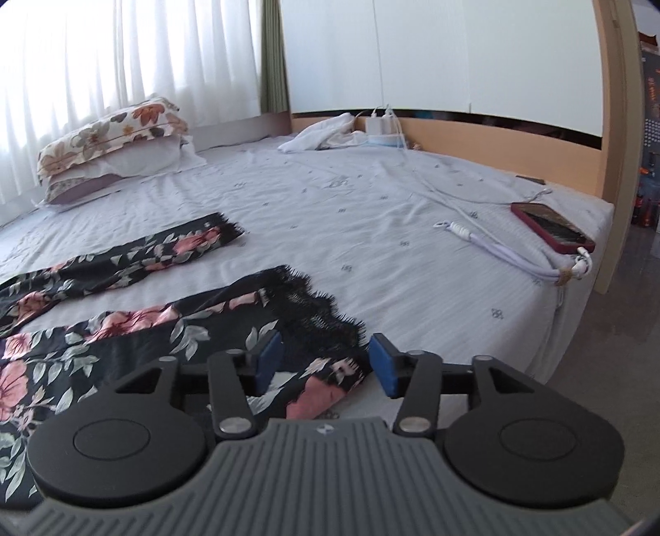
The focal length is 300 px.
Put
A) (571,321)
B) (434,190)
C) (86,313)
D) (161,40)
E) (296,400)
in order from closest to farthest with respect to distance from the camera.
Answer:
(296,400) → (86,313) → (571,321) → (434,190) → (161,40)

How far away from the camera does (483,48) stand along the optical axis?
0.58m

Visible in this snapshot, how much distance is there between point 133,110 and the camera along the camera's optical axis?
977 mm

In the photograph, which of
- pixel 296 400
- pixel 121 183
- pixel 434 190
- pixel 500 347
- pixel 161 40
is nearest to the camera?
pixel 296 400

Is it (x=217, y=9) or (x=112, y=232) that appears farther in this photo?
(x=217, y=9)

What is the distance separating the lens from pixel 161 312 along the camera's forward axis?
282mm

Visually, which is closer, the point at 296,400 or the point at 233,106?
the point at 296,400

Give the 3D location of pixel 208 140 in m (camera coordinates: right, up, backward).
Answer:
(-0.674, 0.694, -1.581)

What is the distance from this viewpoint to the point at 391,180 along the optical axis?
585 mm

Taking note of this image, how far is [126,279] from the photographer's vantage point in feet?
1.14

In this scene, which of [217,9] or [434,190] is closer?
[434,190]

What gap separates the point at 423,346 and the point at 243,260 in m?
0.25

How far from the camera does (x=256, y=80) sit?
1.57m

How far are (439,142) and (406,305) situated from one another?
29.13 inches

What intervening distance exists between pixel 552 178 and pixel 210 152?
1.50 meters

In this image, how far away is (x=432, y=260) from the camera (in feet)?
1.03

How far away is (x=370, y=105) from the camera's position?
105.3 cm

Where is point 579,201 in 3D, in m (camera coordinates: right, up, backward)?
(0.494, 0.118, -0.445)

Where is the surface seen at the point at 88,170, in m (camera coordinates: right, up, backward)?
(-0.964, 0.372, -0.935)

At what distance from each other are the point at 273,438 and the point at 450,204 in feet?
1.48

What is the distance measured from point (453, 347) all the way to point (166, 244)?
391mm

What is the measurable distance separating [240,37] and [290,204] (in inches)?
61.68

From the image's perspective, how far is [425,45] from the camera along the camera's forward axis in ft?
2.42
